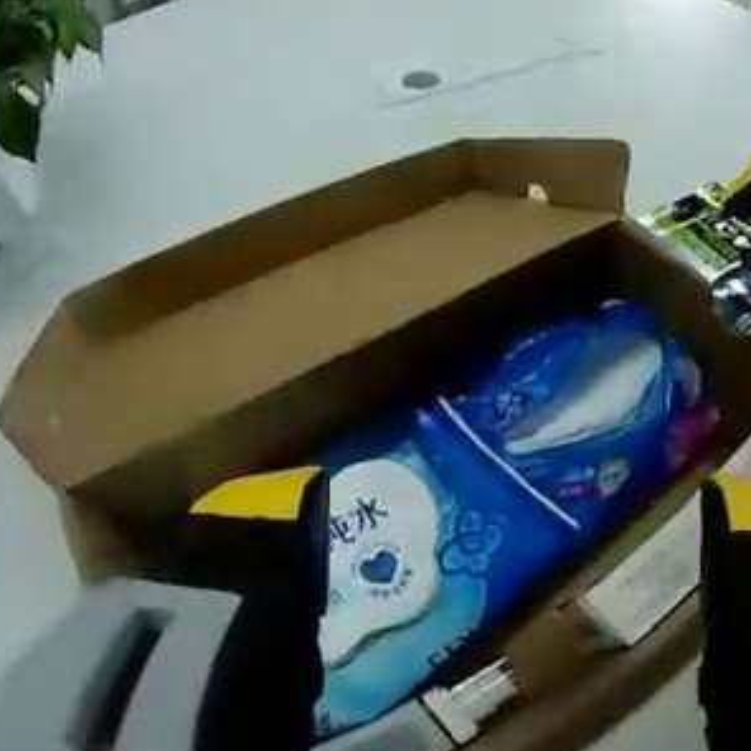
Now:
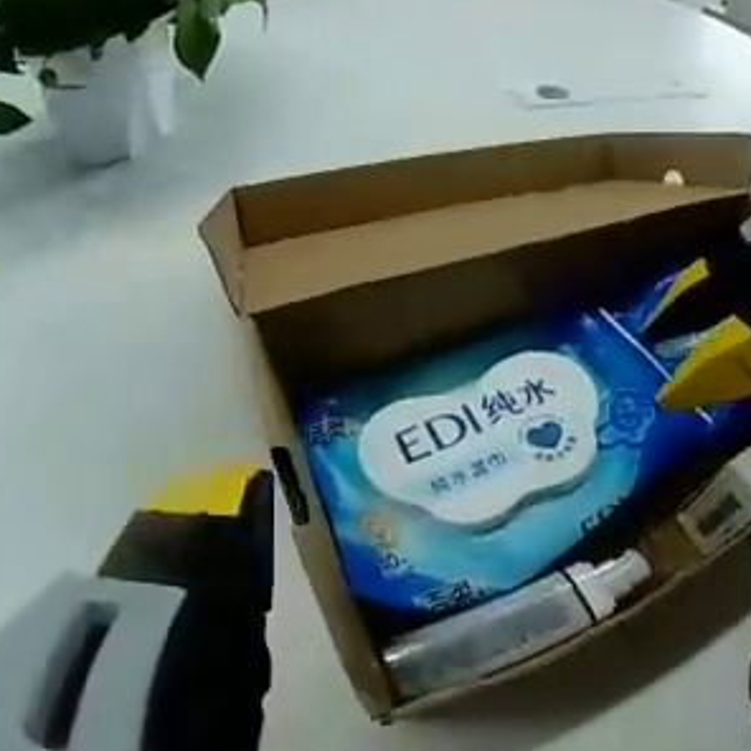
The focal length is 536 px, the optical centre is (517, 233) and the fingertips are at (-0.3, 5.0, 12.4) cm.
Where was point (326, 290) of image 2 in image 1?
[139, 448]
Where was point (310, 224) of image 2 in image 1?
[154, 311]
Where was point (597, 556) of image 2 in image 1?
[454, 680]
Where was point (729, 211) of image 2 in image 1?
[596, 246]
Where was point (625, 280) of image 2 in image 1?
[473, 353]
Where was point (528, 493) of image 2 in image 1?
[369, 632]
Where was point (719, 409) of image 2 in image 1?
[586, 507]
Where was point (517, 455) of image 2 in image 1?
[351, 592]
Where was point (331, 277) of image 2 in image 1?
[152, 422]
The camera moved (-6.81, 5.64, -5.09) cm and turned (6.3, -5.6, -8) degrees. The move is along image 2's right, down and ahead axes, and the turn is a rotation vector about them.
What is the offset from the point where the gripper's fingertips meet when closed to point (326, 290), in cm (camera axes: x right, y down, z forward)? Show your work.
Match in image 1: (139, 448)
Lens distortion: too large to triangulate
Depth by eye ≈ 20.5 cm
Right of the camera ≈ -7.7 cm
Down from the camera ≈ 2.3 cm
Offset = (right, down, depth) - fingertips = (-7.7, 2.3, 20.5) - (-0.3, 5.0, 12.4) = (-7.4, -2.7, 8.1) cm
Is that point where the fingertips would close? no
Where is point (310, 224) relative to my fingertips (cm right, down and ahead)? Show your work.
Match in image 1: (154, 311)
Lens distortion: too large to triangulate
Depth by eye ≈ 33.7 cm
Right of the camera ≈ -13.7 cm
Down from the camera ≈ -0.6 cm
Offset = (right, down, depth) - fingertips = (-13.7, -0.6, 33.7) - (-0.3, 5.0, 12.4) = (-13.4, -5.6, 21.3) cm
Is that point where the fingertips would close? no
